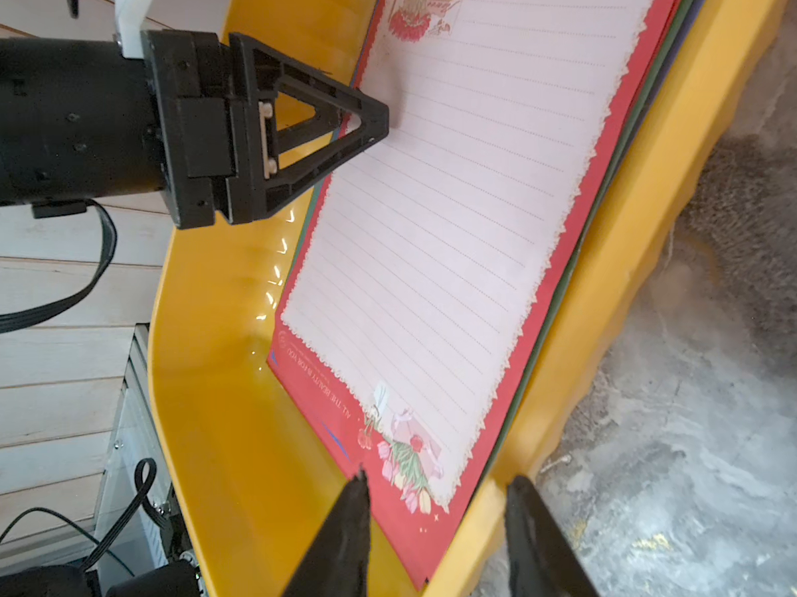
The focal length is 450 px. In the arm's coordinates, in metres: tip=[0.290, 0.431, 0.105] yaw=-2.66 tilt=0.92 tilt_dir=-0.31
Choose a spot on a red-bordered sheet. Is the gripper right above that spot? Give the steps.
Red-bordered sheet: at (441, 31)
Spot straight below the gripper: (485, 486)
Gap right in the image ≈ -0.069 m
Gap up in the image ≈ 0.165 m
Image right, in the arm's axes = (cos(yaw), sin(yaw)) = (cos(-2.66), sin(-2.66)) = (-0.886, -0.463)
Image up, in the arm's axes = (-sin(yaw), cos(yaw)) = (0.463, -0.886)
Move = gap right × image right + gap up × image up = -0.069 × (-0.886, -0.463) + 0.165 × (0.463, -0.886) = (0.138, -0.114) m
Target = tip + move = (0.290, 0.431) + (0.138, -0.114) = (0.428, 0.317) m
Distance to move = √(0.138² + (-0.114)²) = 0.179 m
Lined up (within 0.02 m)? 0.179 ≥ 0.02, so no
